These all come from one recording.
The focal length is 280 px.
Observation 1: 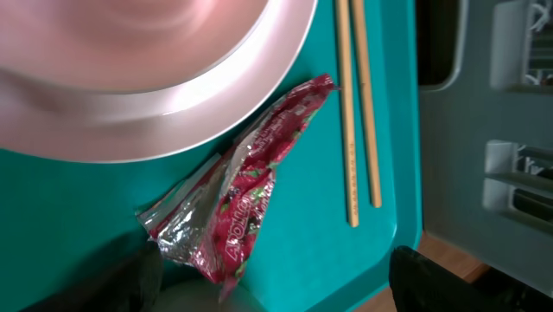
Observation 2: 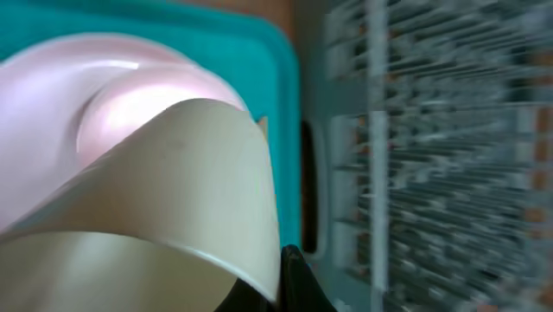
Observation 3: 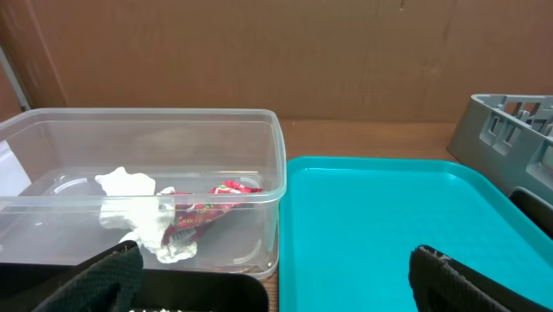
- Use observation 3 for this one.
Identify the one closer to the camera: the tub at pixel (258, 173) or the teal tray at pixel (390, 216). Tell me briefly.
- Going with the teal tray.
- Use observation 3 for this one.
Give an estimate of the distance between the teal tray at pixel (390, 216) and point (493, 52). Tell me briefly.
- About 449 mm apart.
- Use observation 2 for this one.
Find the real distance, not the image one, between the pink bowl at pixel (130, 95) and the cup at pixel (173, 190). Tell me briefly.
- Approximately 169 mm.
